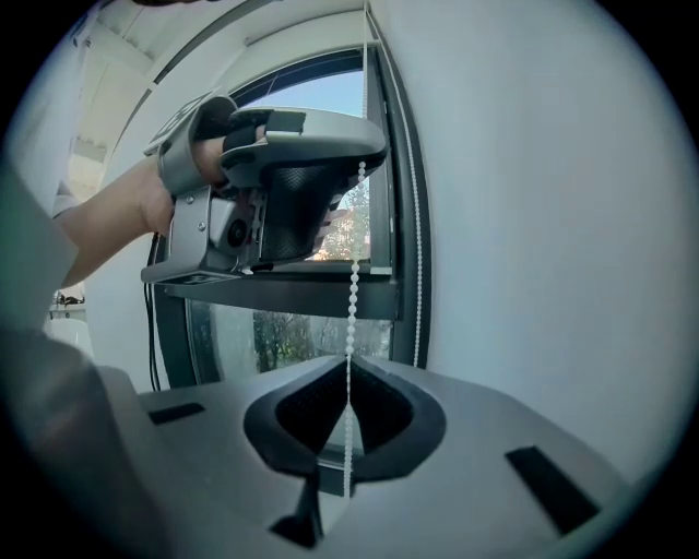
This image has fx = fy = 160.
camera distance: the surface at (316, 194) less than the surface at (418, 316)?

Yes.

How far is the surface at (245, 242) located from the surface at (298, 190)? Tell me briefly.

Looks like 2.3 inches.

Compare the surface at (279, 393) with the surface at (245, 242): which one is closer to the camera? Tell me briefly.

That would be the surface at (279, 393).

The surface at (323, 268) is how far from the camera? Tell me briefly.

It's about 10.4 inches away.

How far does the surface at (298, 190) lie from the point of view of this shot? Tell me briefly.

Roughly 4.7 inches.

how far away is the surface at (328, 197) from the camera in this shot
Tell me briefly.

Estimated at 4.9 inches.

